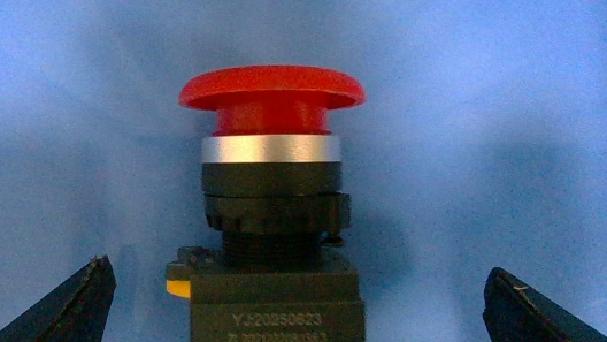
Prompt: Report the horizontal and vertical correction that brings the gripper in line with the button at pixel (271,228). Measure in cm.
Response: 0.5 to the left / 1.4 up

